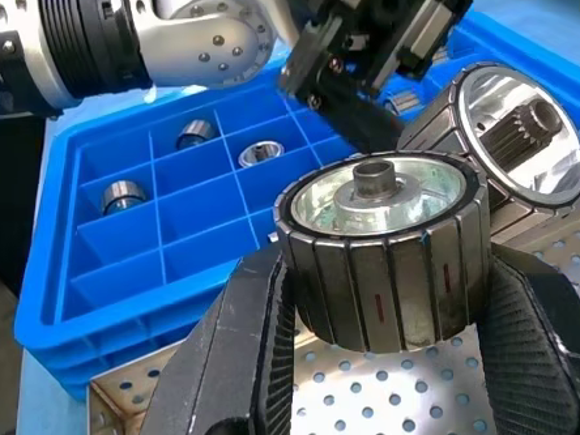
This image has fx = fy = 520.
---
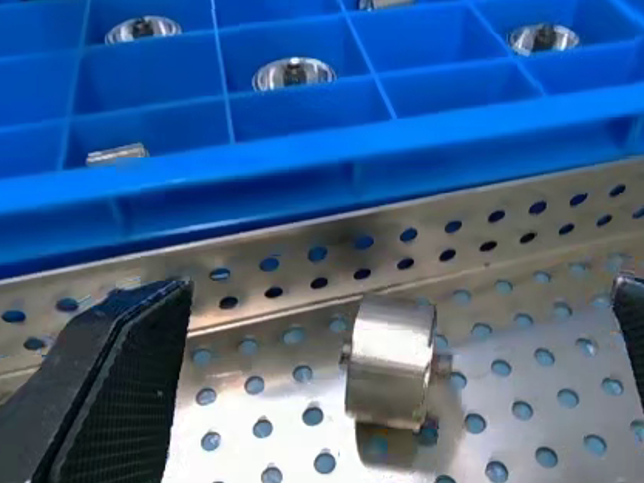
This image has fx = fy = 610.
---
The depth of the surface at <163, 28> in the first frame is 232 mm.
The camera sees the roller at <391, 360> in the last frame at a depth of 149 mm.
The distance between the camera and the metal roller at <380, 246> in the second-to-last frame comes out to 75 mm.
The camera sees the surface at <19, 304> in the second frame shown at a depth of 164 mm.
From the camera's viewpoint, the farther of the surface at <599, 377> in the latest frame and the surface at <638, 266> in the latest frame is the surface at <638, 266> in the latest frame.
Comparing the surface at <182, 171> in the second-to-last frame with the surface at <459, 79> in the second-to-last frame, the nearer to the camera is the surface at <459, 79> in the second-to-last frame.
